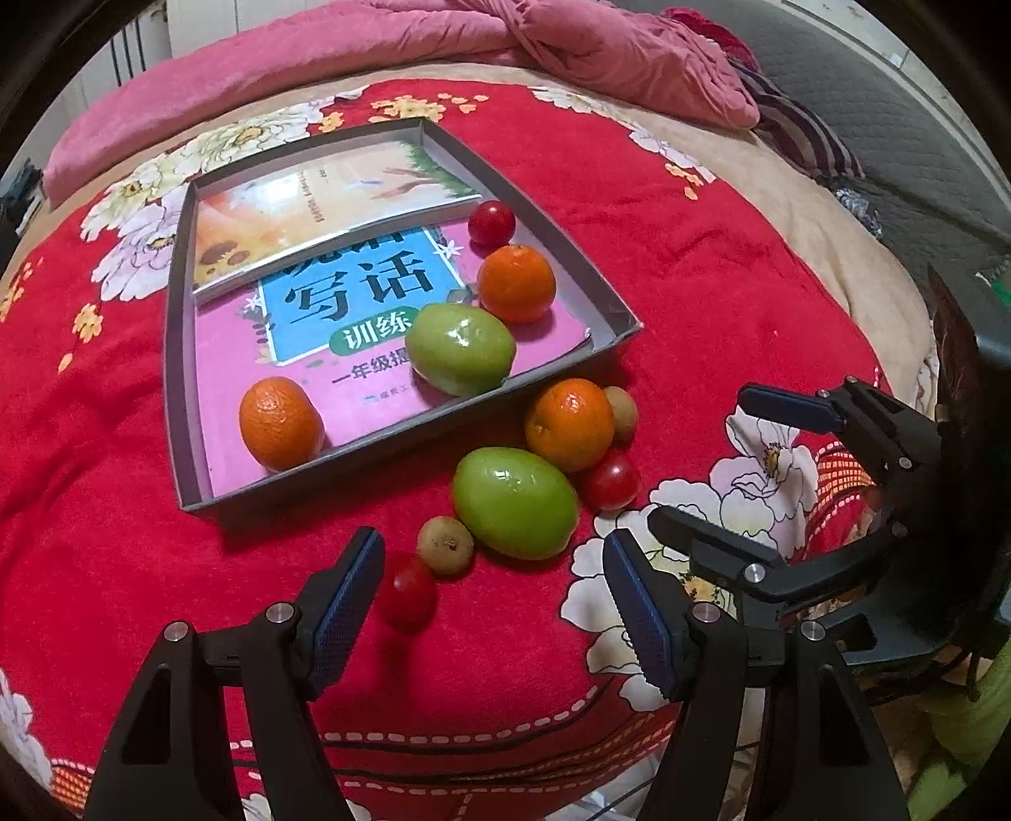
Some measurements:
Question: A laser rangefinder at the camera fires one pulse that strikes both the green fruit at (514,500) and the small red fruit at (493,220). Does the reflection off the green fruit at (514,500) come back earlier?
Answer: yes

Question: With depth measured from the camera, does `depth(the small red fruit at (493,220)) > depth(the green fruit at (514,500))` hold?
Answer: yes

